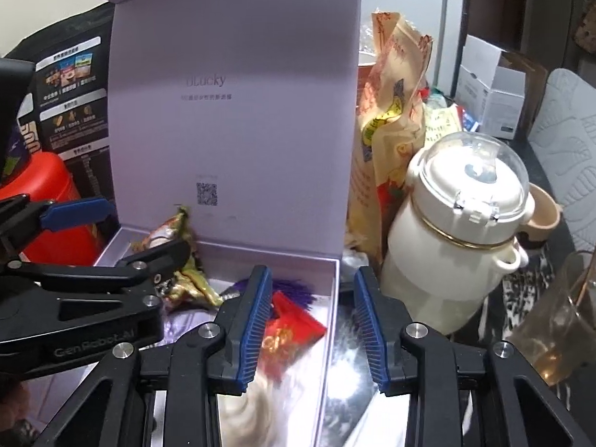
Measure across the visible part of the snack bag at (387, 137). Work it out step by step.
Real span ≈ 5.0 cm
Edges: (354, 135), (424, 141)
Span in the image = √((424 - 354)² + (141 - 135)²) = 70 px
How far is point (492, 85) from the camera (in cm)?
47.5
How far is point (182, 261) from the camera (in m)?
0.155
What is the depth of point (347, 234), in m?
0.233
